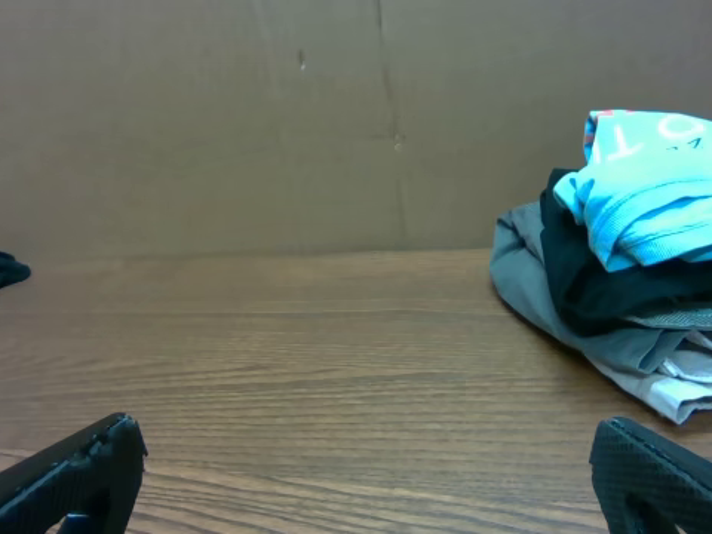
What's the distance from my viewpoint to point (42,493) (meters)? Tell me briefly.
Close to 0.068 m.

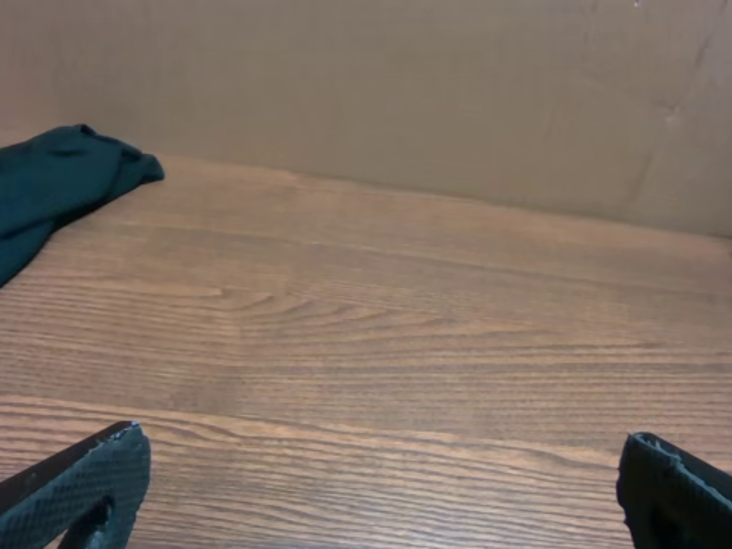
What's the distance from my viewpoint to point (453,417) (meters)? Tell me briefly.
Close to 0.315 m.

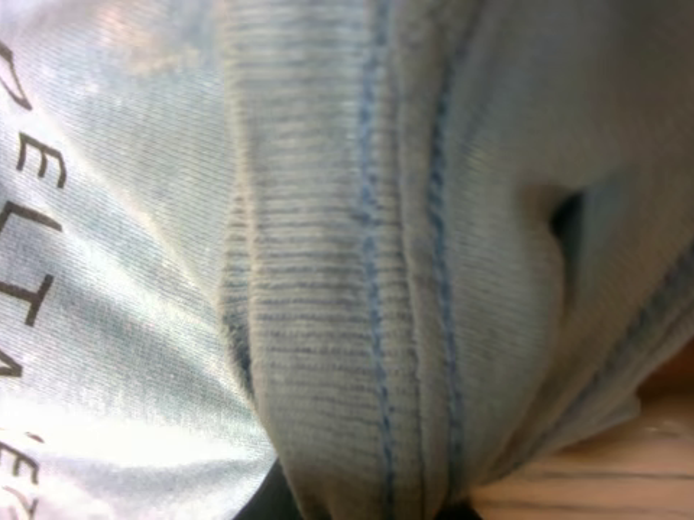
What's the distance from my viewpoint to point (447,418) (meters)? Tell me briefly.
Close to 0.072 m.

